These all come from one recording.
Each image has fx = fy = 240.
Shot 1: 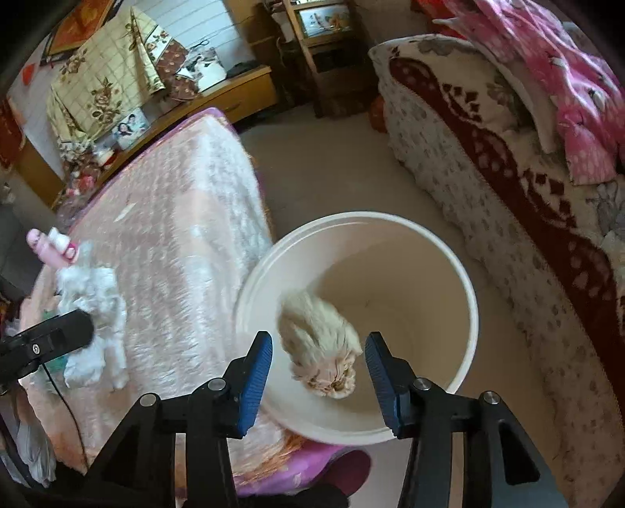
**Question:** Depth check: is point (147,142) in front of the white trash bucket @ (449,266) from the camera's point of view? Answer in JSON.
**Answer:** {"answer": false}

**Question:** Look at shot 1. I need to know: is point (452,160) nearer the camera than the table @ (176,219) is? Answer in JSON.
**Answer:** {"answer": false}

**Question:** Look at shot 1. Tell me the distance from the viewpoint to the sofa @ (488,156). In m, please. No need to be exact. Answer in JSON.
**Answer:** {"answer_m": 0.30}

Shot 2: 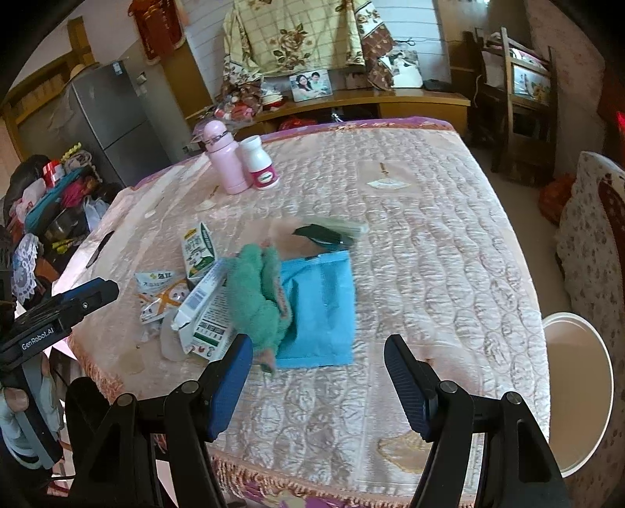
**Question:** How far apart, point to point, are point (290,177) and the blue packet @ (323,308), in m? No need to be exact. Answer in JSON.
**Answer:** {"answer_m": 0.33}

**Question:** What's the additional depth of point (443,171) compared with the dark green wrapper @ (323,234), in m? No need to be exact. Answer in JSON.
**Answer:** {"answer_m": 0.13}

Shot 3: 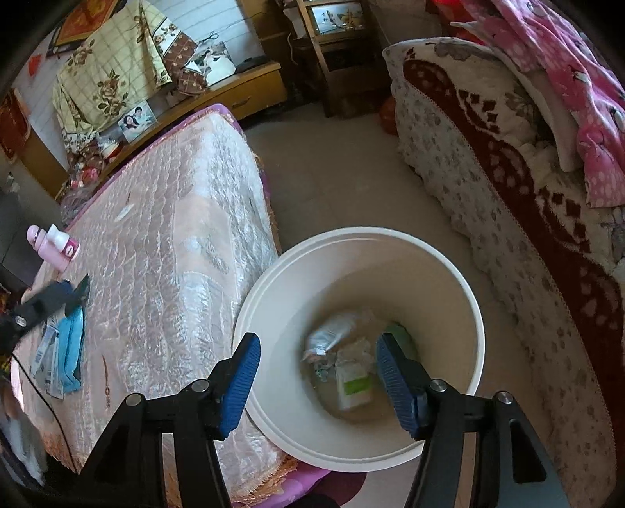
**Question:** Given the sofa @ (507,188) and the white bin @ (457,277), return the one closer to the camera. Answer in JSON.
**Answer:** {"answer": "white bin"}

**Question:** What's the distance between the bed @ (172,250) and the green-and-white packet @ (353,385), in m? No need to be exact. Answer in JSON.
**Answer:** {"answer_m": 0.31}

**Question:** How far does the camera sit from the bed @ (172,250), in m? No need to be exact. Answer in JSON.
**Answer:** {"answer_m": 0.23}

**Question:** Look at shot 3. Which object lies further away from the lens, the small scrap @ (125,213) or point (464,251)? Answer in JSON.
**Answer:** {"answer": "point (464,251)"}

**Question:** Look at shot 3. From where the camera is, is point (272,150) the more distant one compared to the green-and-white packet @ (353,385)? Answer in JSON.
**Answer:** {"answer": true}

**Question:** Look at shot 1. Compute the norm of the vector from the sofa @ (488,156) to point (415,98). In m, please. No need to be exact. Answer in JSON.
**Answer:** {"answer_m": 0.28}

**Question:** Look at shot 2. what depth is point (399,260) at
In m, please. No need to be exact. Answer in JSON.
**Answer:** {"answer_m": 0.27}

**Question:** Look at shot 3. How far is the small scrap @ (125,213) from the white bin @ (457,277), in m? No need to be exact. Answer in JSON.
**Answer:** {"answer_m": 0.53}

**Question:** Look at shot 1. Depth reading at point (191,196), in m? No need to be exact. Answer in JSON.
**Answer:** {"answer_m": 0.28}

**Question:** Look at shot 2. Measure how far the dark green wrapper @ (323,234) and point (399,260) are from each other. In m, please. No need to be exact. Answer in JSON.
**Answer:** {"answer_m": 0.10}

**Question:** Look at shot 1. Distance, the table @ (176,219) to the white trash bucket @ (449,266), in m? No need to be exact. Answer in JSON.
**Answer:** {"answer_m": 0.33}

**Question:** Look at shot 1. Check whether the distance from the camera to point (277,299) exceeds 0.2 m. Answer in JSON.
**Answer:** {"answer": true}

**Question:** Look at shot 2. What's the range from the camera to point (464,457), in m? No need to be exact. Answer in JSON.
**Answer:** {"answer_m": 0.04}

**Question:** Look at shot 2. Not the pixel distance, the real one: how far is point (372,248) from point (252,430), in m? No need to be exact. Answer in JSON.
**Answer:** {"answer_m": 0.24}

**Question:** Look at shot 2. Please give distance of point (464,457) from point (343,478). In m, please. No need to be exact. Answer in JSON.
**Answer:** {"answer_m": 0.16}

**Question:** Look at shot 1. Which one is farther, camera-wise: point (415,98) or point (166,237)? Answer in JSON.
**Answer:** {"answer": "point (415,98)"}

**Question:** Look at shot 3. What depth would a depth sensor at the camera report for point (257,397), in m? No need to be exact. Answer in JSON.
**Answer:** {"answer_m": 0.22}

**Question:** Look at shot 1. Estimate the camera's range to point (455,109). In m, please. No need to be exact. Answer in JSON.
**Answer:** {"answer_m": 0.33}

